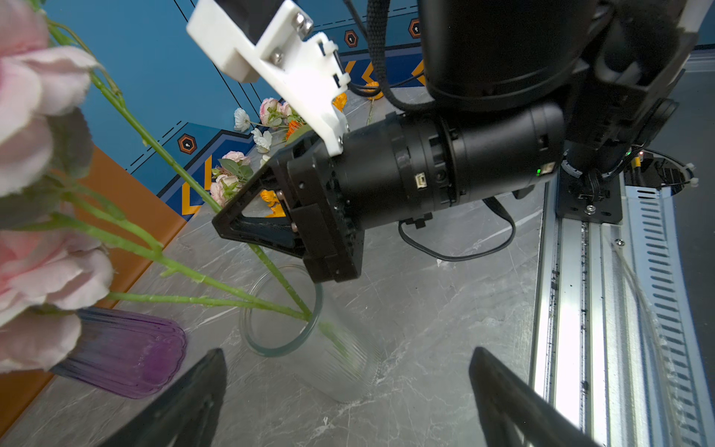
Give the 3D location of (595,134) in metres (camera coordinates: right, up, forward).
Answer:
(0.129, 0.041, 0.131)

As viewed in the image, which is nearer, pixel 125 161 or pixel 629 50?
pixel 629 50

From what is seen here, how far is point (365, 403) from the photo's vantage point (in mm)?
306

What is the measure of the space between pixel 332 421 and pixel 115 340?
0.309 metres

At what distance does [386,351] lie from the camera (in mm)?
331

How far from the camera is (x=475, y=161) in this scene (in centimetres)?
12.0

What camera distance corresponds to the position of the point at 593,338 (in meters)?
0.282

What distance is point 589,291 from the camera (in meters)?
0.307

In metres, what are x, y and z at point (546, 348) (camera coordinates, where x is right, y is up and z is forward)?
(0.229, -0.139, 0.288)

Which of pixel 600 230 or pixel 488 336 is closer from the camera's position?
pixel 488 336

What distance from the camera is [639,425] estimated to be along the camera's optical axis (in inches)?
9.31

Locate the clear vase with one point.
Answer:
(348, 370)

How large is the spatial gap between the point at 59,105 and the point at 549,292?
0.443 metres

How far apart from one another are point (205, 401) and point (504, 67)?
142 millimetres

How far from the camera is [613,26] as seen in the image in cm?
10.5

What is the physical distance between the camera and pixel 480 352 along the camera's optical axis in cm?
9.1

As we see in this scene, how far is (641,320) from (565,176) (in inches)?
8.01

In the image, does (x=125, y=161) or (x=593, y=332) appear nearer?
(x=593, y=332)
